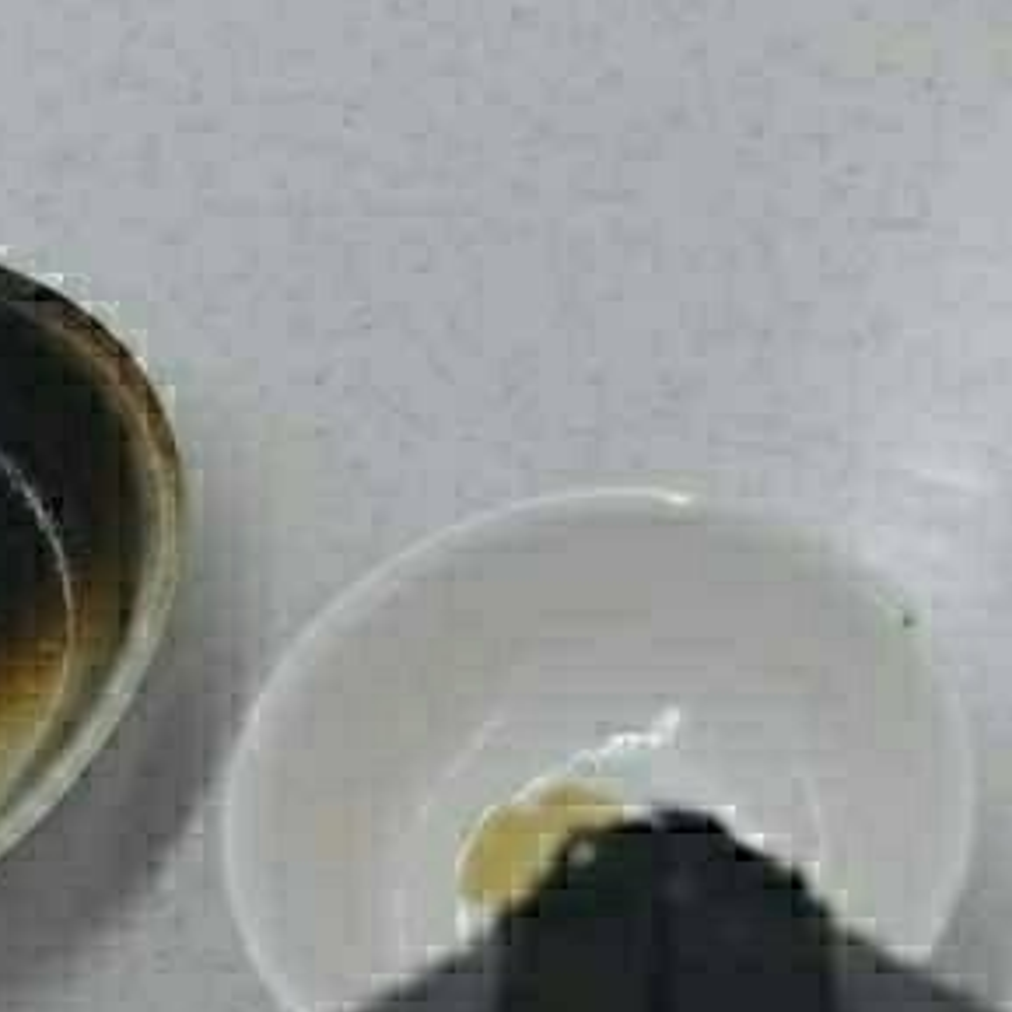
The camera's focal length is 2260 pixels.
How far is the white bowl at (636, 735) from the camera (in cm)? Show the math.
Real size ~ 14.0 cm
Opposite edges: (230, 778), (958, 701)
Apparent size = sqrt((958 - 230)**2 + (778 - 701)**2) = 732 px
Depth = focal length * real size / apparent size = 2260 * 14.0 / 732 = 43.2 cm
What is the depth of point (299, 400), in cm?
52.2
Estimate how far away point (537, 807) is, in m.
0.456
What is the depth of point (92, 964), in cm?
45.5
